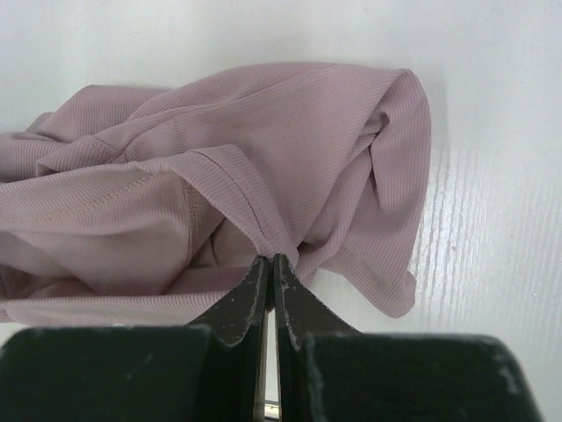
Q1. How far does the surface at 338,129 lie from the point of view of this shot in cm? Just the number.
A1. 17.0

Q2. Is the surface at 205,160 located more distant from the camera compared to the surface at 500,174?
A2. no

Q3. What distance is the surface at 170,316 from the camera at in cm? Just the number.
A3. 17.2

